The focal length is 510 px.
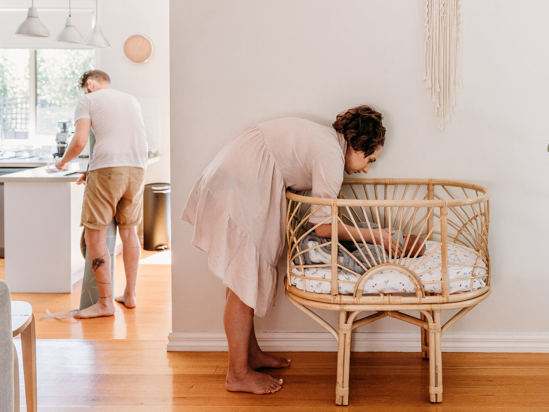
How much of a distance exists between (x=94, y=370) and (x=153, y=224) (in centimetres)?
244

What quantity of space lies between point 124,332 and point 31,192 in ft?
4.10

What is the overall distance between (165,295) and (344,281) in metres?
1.77

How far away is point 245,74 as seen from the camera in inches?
87.3

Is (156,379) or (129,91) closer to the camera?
(156,379)

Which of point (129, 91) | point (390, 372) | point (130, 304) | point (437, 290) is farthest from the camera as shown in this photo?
point (129, 91)

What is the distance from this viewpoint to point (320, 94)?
2218 mm

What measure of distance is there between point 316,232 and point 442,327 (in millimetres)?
584

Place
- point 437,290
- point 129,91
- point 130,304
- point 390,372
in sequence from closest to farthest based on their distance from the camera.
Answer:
point 437,290 < point 390,372 < point 130,304 < point 129,91

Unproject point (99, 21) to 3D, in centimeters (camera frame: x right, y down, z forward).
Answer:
(-163, -172, 474)

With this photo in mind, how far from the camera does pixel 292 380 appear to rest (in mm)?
2019

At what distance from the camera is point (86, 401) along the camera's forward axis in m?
1.85

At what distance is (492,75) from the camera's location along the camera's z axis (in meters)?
2.20

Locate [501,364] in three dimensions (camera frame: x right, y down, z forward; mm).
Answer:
(967, 675, 2150)

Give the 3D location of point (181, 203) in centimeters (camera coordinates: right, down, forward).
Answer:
(-42, -1, 228)

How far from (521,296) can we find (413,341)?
0.53 m

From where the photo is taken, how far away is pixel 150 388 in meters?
1.95

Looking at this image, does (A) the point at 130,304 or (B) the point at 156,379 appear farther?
(A) the point at 130,304

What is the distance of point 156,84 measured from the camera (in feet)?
15.7

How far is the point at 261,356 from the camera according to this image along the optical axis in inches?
83.2

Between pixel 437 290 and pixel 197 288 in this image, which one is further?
pixel 197 288

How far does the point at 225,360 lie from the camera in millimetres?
2218

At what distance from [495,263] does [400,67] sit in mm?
974
